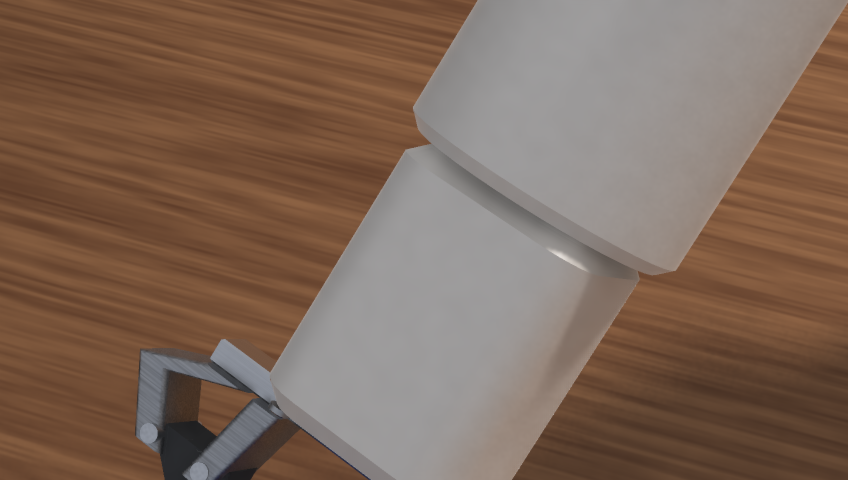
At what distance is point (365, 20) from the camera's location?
69.6cm

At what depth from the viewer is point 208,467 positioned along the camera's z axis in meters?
0.38

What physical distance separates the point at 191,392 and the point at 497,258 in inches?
3.69

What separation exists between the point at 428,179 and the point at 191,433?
3.50 inches

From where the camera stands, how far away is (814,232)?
613 millimetres

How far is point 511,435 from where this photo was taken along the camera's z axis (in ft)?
1.20

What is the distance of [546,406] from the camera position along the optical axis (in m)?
0.38

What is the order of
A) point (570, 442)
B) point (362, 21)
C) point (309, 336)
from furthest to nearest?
point (362, 21), point (570, 442), point (309, 336)

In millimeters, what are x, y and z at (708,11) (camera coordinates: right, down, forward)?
(54, -43, 333)

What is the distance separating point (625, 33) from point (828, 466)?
251 mm

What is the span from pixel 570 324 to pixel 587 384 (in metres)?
0.22

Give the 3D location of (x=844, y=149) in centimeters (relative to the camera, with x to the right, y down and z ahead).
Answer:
(15.3, -3.3, 64.1)

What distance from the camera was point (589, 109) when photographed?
337mm

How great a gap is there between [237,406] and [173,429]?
17.2cm

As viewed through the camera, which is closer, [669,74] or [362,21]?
[669,74]

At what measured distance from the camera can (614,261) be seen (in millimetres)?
365

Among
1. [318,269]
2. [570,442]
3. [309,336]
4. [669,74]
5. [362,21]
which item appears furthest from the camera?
[362,21]

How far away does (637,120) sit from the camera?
0.34m

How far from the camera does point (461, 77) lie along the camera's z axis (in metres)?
0.35

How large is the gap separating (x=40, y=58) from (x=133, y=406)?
18.1cm

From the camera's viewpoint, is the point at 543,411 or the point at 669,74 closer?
the point at 669,74

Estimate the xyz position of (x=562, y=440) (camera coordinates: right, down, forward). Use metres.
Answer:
(0.043, 0.063, 0.551)
